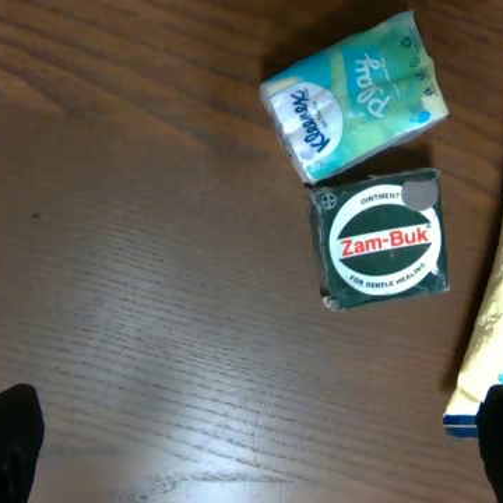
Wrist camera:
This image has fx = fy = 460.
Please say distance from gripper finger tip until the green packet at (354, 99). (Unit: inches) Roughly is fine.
I'd put it at 6 in.

